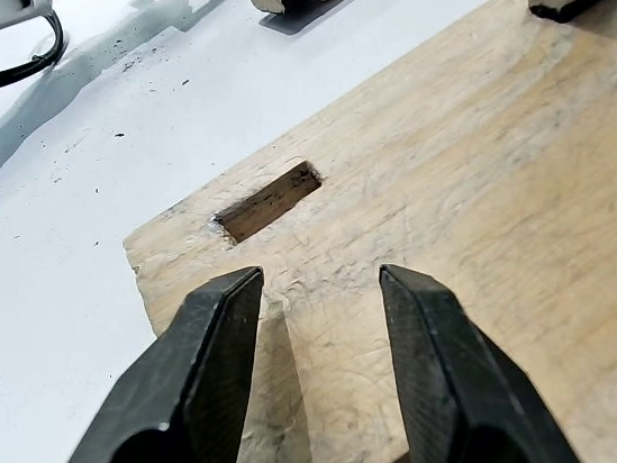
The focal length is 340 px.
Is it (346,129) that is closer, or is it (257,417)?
(257,417)

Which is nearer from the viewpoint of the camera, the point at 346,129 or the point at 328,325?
the point at 328,325

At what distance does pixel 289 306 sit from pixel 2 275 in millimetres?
173

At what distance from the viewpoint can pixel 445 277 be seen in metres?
0.100

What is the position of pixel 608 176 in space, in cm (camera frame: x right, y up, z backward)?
(9.2, 1.7, -10.2)

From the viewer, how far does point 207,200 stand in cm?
15.2

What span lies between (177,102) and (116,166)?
2.15 inches

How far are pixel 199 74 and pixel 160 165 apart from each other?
0.077 meters

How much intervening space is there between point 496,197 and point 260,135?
115 mm

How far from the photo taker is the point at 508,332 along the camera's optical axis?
0.282 ft

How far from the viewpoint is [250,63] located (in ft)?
0.725

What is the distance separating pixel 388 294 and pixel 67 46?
39.8cm

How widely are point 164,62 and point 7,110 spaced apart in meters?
0.164

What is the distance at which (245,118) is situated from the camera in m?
0.191

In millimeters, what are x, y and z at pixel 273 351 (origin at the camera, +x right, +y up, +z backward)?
(-11, -37, -103)

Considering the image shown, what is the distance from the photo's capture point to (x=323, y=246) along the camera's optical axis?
11.9 cm

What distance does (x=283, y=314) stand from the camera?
110 mm

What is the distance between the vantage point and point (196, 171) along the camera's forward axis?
0.587 ft

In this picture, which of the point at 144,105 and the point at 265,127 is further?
the point at 144,105

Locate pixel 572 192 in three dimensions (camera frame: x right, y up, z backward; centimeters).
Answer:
(8.1, 1.2, -10.3)

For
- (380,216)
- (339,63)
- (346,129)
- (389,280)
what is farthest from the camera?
(339,63)

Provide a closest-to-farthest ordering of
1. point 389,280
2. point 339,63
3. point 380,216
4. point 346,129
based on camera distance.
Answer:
point 389,280 < point 380,216 < point 346,129 < point 339,63

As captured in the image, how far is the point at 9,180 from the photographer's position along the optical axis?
0.791 feet
